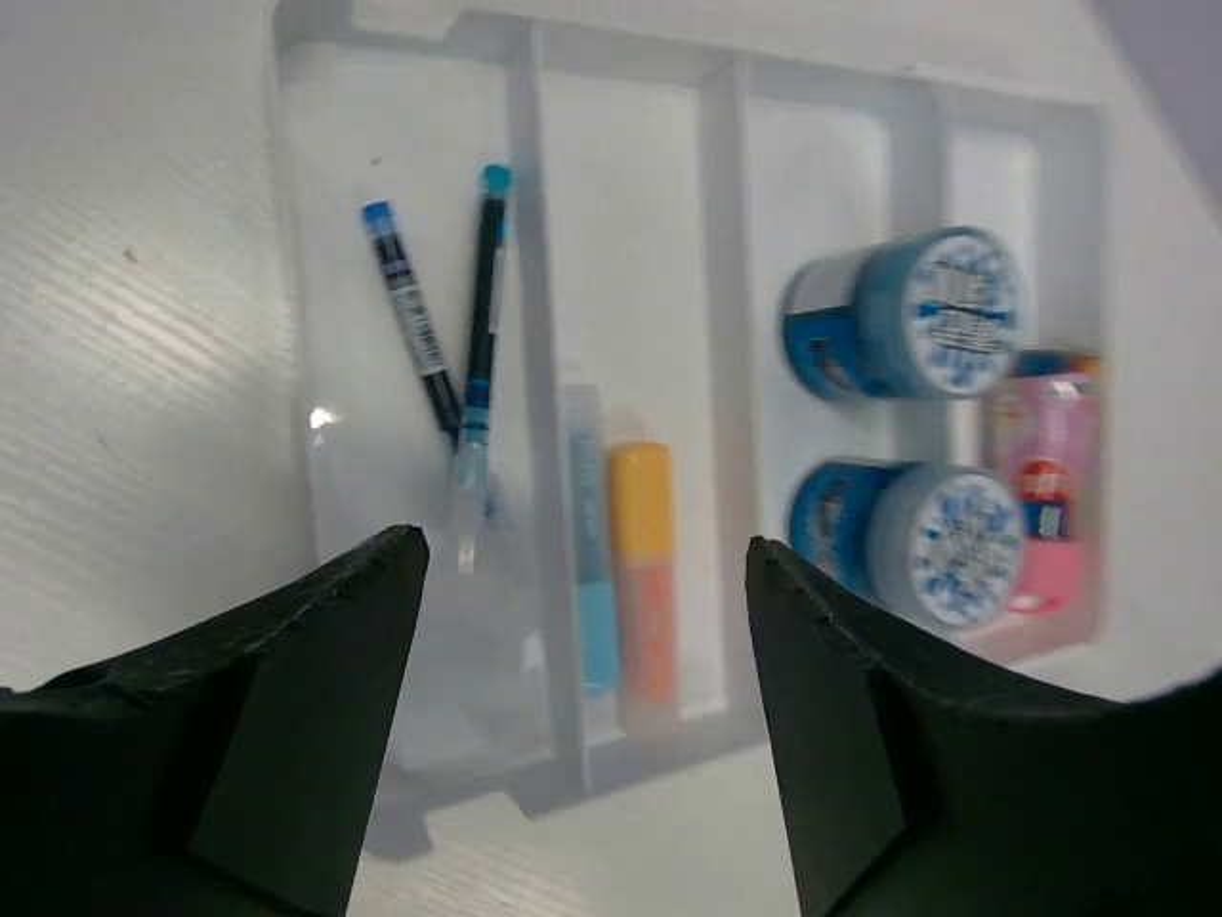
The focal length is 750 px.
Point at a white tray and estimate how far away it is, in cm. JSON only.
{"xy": [690, 172], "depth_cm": 29.9}
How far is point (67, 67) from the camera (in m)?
0.21
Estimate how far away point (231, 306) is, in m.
0.23
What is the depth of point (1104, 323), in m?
0.37
